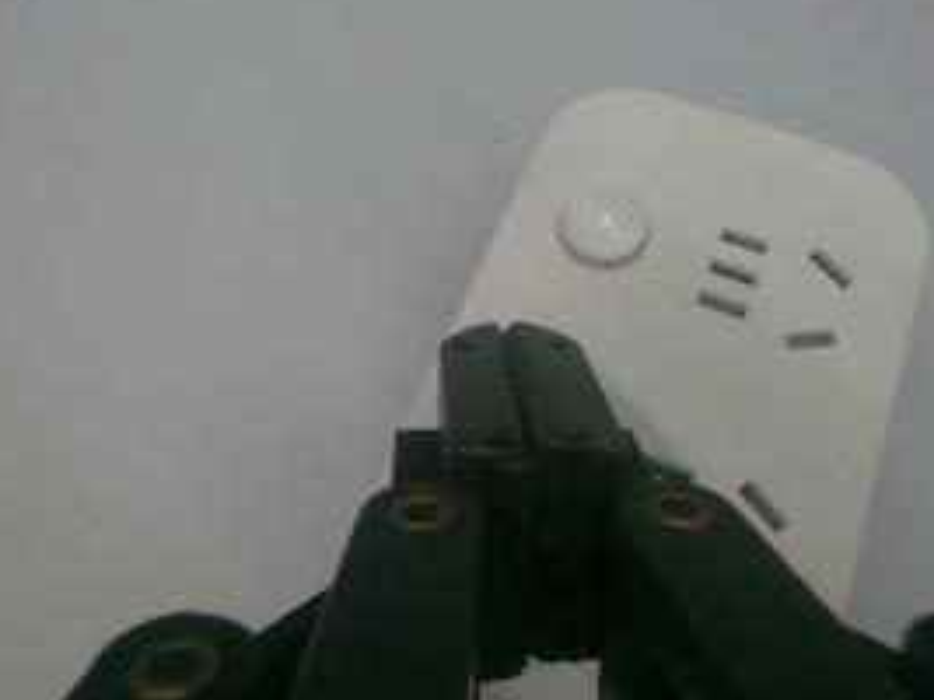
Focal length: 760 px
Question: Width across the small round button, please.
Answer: About 1.4 centimeters.

